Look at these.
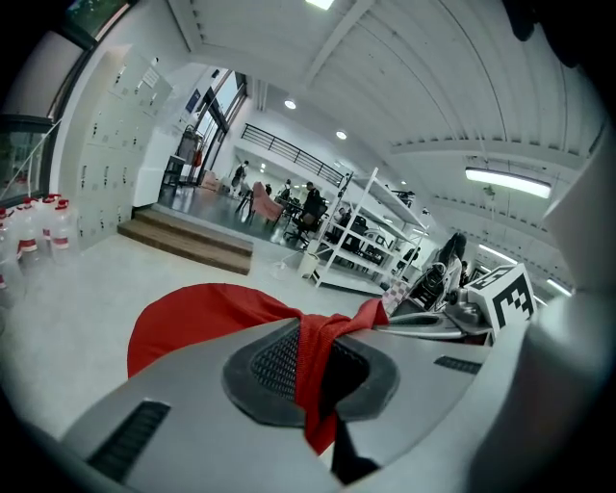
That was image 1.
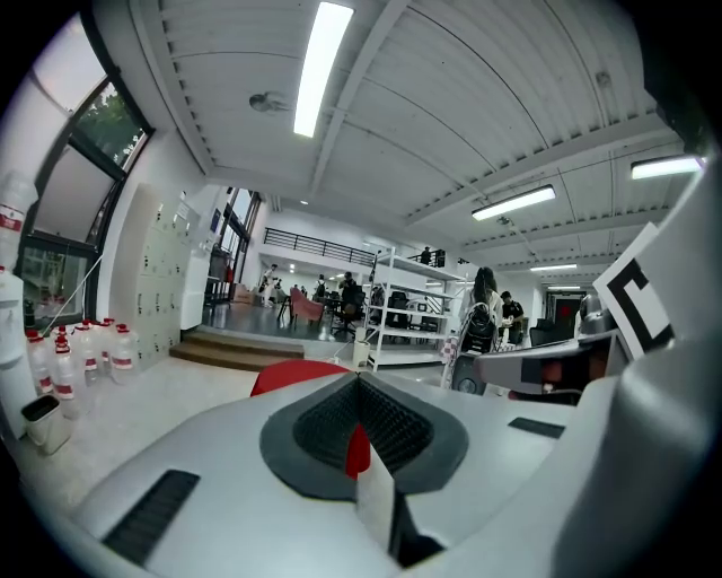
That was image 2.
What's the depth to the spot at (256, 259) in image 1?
7.3 ft

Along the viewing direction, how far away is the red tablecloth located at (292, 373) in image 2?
2.5 ft

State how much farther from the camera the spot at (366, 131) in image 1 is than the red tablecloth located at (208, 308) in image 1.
5.3 ft

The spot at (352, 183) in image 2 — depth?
8.0 ft

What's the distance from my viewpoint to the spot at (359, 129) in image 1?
6.4 ft

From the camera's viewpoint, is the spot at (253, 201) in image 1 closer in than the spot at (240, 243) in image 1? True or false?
false

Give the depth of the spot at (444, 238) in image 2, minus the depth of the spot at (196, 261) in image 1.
7.1 ft

